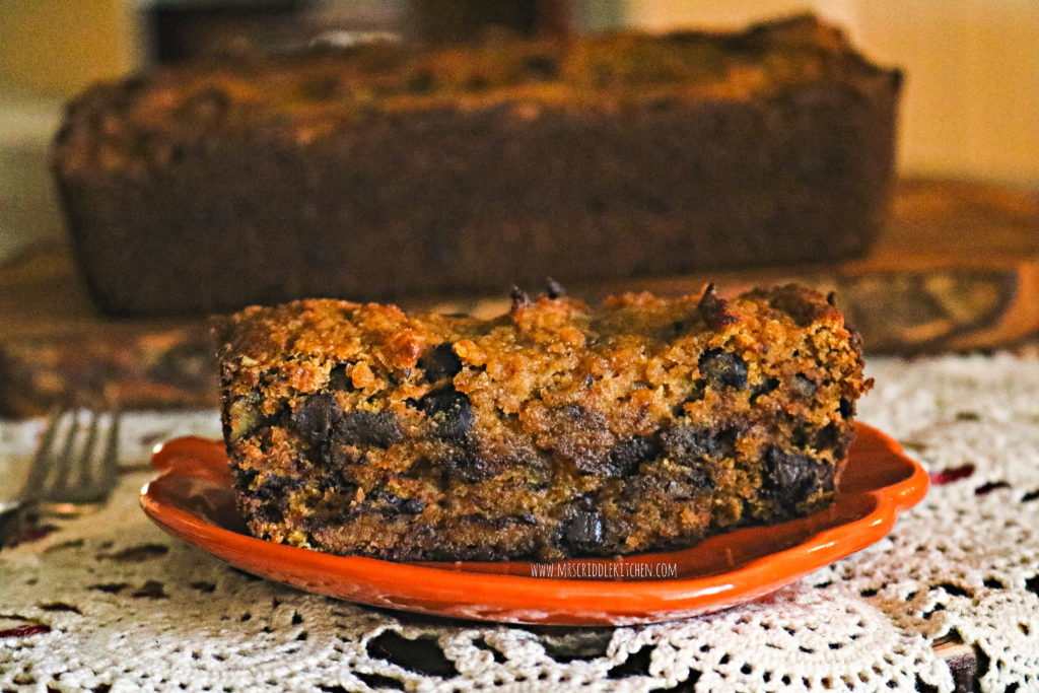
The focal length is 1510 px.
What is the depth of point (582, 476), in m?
0.271
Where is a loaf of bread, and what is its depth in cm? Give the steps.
Position in the image: (477, 166)
Edges: (66, 198), (889, 135)
Size in the image = √((889 - 66)² + (198 - 135)²) = 825 px
Real size ≈ 23.2 cm
Depth = focal length · real size / size in the image = 1510 · 23.2 / 825 = 42.5 cm
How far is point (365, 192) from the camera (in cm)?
42.1
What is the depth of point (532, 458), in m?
0.269
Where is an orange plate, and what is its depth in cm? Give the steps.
Position in the image: (552, 599)
Edges: (146, 511), (882, 536)
Size in the image = √((882 - 146)² + (536 - 511)²) = 736 px
Real size ≈ 12.8 cm
Depth = focal length · real size / size in the image = 1510 · 12.8 / 736 = 26.3 cm
